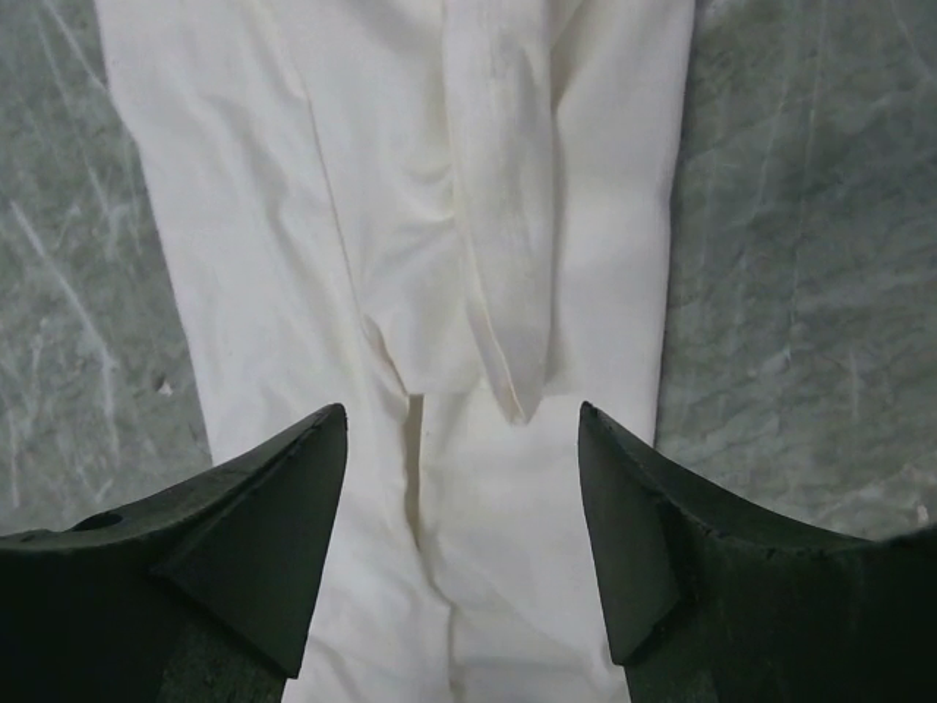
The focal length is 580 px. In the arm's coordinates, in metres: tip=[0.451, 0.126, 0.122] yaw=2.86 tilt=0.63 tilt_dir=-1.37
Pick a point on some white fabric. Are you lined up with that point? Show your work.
White fabric: at (412, 194)
Where the gripper would land, going straight down: (548, 318)
Offset right in the image ≈ -0.058 m
Offset up in the image ≈ 0.050 m
Image right, in the arm's axes = (cos(yaw), sin(yaw)) = (cos(2.86), sin(2.86)) = (-0.961, 0.278)
Image up, in the arm's axes = (-sin(yaw), cos(yaw)) = (-0.278, -0.961)
Move = offset right × image right + offset up × image up = -0.058 × (-0.961, 0.278) + 0.050 × (-0.278, -0.961) = (0.042, -0.064) m
Goal = tip + move = (0.451, 0.126) + (0.042, -0.064) = (0.493, 0.062) m
Length of the move = √(0.042² + (-0.064)²) = 0.077 m
Lined up (within 0.02 m)? 0.077 ≥ 0.02, so no
